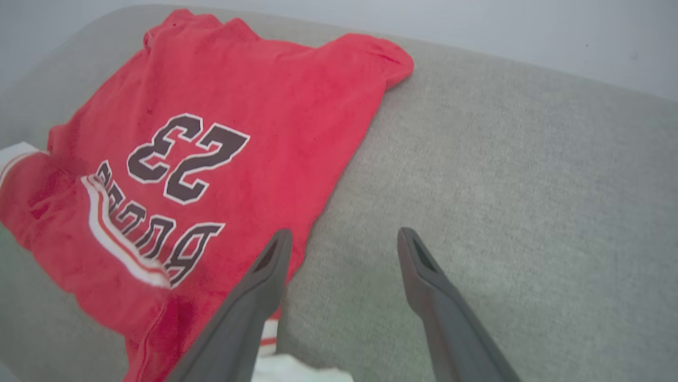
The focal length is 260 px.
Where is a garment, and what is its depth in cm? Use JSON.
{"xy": [239, 95], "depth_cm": 26.0}
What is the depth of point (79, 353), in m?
0.191
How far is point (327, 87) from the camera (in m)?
0.251
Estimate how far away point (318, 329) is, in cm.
17.0
